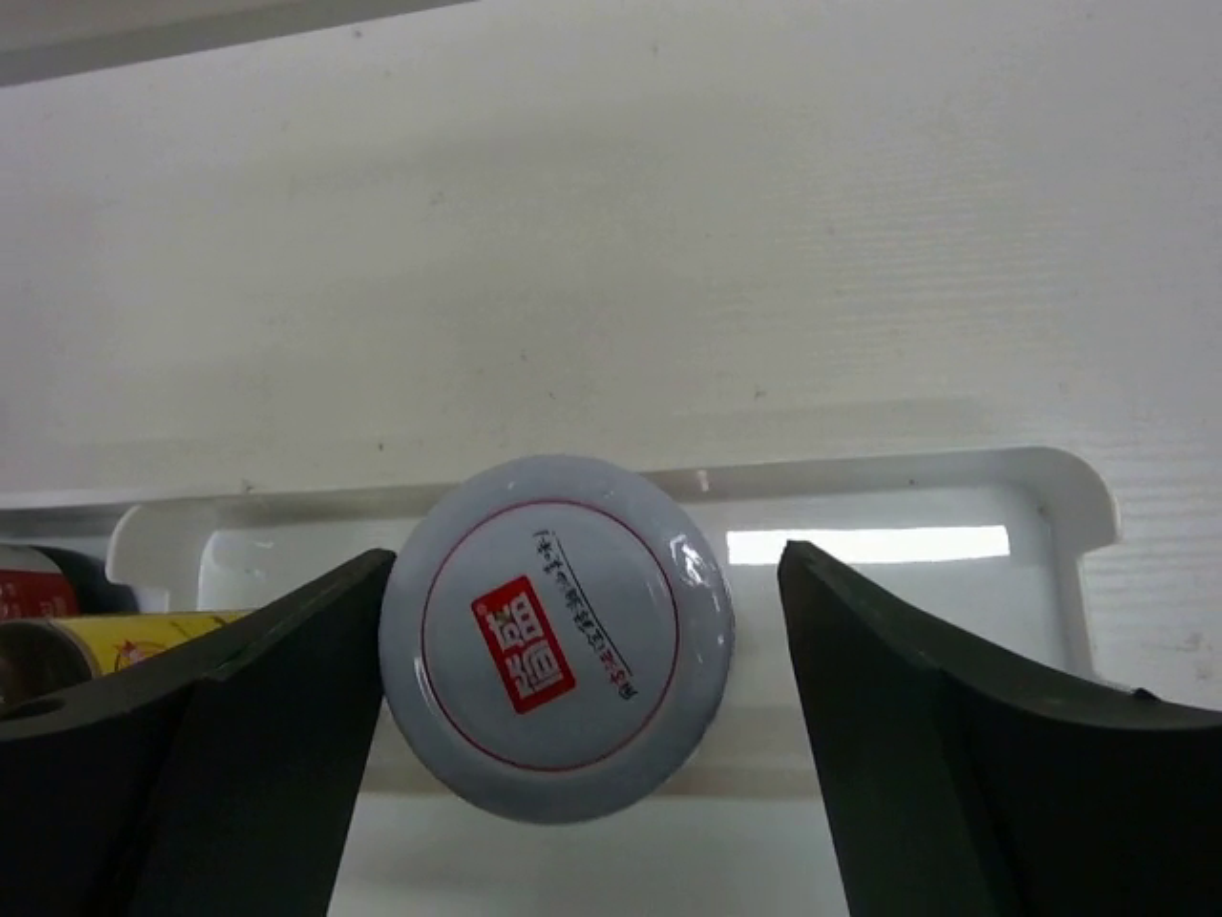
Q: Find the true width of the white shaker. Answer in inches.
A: 2.4
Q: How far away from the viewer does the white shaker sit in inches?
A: 4.8
